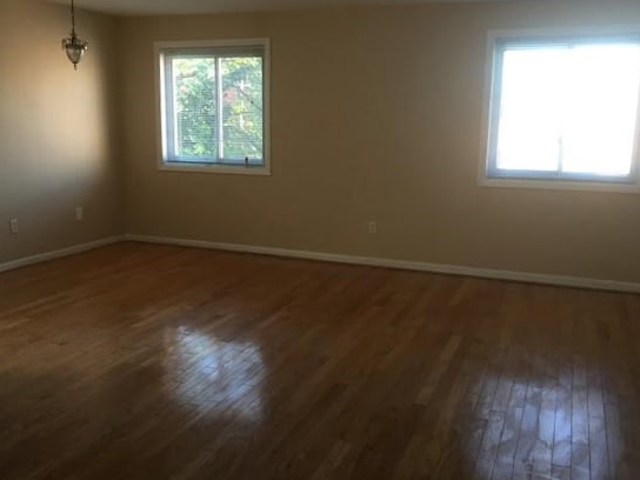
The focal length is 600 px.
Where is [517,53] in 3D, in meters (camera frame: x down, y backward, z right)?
(-1.60, -5.14, 1.70)

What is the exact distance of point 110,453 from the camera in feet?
8.21

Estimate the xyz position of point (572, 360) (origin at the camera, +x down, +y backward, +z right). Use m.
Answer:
(0.72, -3.57, 1.50)

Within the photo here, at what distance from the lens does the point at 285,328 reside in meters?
4.05

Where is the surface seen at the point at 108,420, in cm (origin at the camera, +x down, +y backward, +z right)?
(83, -278, -98)

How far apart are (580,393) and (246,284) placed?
2867mm

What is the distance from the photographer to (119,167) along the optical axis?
6.77m

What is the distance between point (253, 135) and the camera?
6189 millimetres

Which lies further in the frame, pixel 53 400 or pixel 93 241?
pixel 93 241

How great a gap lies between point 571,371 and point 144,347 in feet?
8.27

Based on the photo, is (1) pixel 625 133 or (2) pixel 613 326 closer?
(2) pixel 613 326

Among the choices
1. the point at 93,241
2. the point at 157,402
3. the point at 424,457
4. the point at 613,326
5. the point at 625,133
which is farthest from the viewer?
the point at 93,241

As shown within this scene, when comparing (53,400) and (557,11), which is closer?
(53,400)

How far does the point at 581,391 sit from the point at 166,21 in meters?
5.32

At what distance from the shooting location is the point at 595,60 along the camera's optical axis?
4925 mm

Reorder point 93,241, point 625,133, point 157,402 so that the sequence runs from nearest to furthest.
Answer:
point 157,402
point 625,133
point 93,241

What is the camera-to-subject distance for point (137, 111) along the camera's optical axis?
6.62 m

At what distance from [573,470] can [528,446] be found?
0.71ft

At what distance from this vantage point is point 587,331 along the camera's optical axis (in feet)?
13.4

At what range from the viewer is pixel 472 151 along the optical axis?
536 centimetres

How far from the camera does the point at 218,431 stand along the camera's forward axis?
269 centimetres

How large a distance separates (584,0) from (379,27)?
1.72 m

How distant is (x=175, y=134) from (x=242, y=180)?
99 cm
